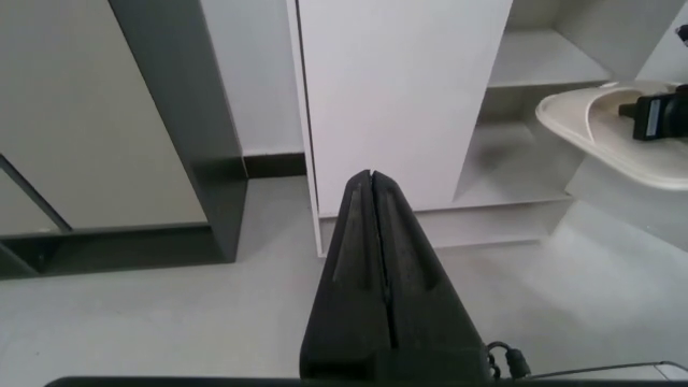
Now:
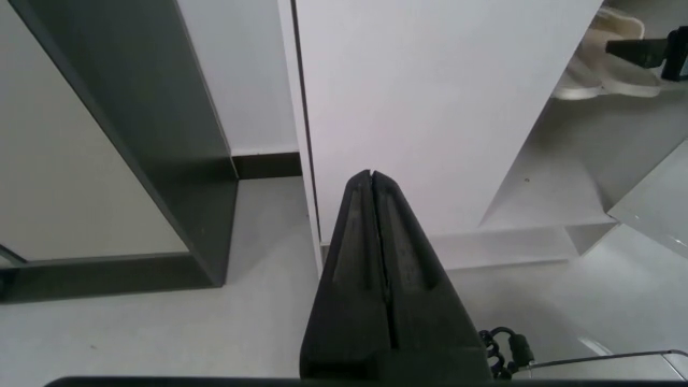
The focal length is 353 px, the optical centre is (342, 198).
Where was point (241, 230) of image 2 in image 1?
[250, 219]
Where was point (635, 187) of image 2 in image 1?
[581, 164]
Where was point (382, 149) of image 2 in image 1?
[366, 122]
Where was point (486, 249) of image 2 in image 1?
[466, 231]
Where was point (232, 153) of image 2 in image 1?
[244, 153]
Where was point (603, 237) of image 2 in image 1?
[565, 215]
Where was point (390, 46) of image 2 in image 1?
[367, 36]
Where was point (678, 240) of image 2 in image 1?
[619, 206]
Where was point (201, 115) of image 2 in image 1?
[220, 115]
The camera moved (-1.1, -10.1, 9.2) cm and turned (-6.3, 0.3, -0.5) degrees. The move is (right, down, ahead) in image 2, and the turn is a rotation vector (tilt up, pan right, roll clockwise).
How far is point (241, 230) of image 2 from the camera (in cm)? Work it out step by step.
Same point in image 1: (250, 219)
Lens distortion: small
With the camera's turn undone = (250, 219) rotated by (6.3, -0.3, 0.5) degrees = (248, 179)
Parallax in y = 179 - 230 = -51 px
Pixels from centre = 179 - 198 = -19 px
Depth = (focal length * move down - pixels from centre * move ahead) / parallax = (353 * (-10.1) - (-19) * 9.2) / (-51) = (-3565.3 - (-174.8)) / (-51) = -3390.5 / (-51) = 66.5 cm
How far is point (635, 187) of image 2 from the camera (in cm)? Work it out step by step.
Same point in image 1: (581, 164)
Lens distortion: small
With the camera's turn undone = (581, 164) rotated by (6.3, -0.3, 0.5) degrees = (583, 127)
Parallax in y = 127 - 187 = -60 px
Pixels from centre = 127 - 198 = -71 px
Depth = (focal length * move down - pixels from centre * move ahead) / parallax = (353 * (-10.1) - (-71) * 9.2) / (-60) = (-3565.3 - (-653.2)) / (-60) = -2912.1 / (-60) = 48.5 cm
